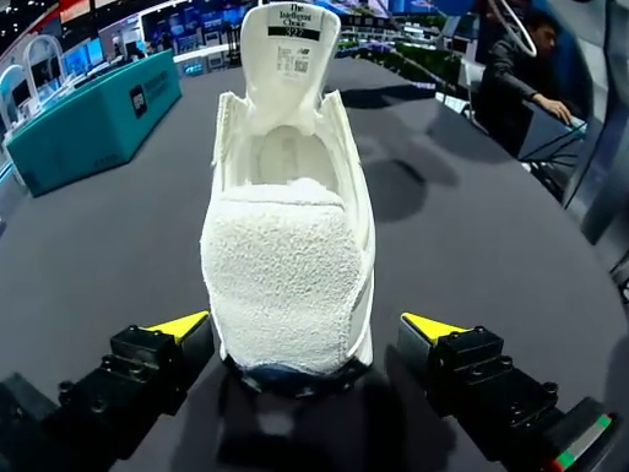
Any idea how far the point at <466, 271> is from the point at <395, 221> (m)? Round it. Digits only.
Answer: 0.08
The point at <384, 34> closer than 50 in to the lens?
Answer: no
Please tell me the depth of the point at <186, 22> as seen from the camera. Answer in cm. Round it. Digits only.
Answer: 365
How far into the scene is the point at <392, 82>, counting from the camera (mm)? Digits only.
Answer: 549
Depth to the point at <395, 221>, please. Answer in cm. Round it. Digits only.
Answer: 22
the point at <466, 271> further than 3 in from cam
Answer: yes
